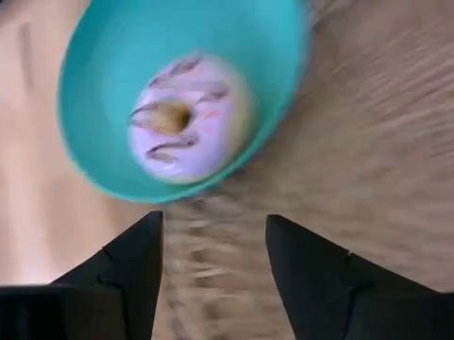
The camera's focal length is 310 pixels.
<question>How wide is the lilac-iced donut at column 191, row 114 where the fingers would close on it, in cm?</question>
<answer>~7.8 centimeters.</answer>
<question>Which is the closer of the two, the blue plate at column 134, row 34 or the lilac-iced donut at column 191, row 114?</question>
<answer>The lilac-iced donut.</answer>
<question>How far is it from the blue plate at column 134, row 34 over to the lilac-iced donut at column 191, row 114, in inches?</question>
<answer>~4.7 inches.</answer>
